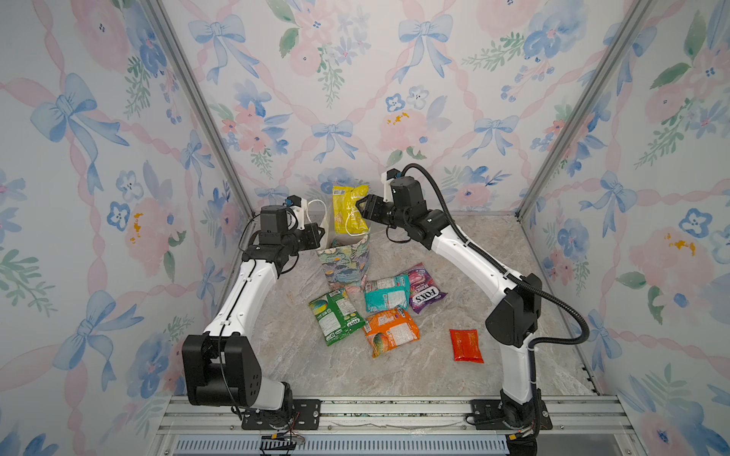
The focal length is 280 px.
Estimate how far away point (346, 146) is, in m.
1.030
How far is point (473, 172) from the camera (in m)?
1.118
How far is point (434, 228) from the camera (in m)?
0.600
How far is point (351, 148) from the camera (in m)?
1.034
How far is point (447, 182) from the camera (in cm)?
115.5
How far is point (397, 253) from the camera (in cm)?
110.2
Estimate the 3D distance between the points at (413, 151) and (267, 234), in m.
0.653
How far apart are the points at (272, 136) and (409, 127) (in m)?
0.478
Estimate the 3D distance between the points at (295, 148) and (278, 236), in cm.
52.2
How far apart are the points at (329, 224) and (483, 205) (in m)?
0.726
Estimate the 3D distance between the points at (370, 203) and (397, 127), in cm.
38.6
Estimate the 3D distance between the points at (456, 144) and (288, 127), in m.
0.598
